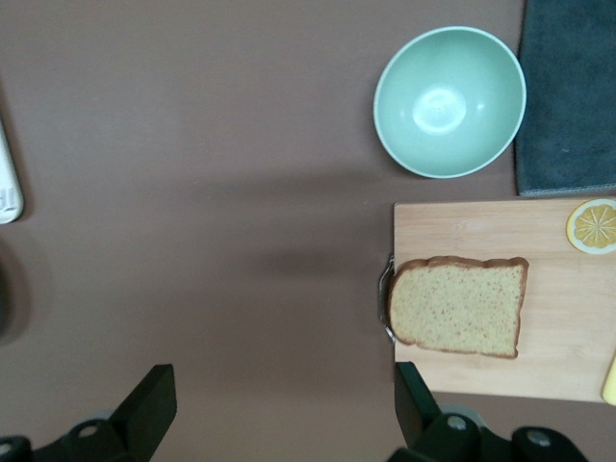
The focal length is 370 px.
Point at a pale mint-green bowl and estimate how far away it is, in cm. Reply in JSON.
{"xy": [449, 98], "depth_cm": 37.7}
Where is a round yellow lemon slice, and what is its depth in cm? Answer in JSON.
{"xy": [591, 223], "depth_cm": 37.8}
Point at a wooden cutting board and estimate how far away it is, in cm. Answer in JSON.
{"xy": [568, 332], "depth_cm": 41.4}
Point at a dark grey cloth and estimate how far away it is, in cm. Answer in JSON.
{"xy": [565, 140], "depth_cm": 37.4}
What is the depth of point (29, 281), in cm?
55.2
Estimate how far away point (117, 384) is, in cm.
57.0
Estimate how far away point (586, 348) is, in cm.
41.4
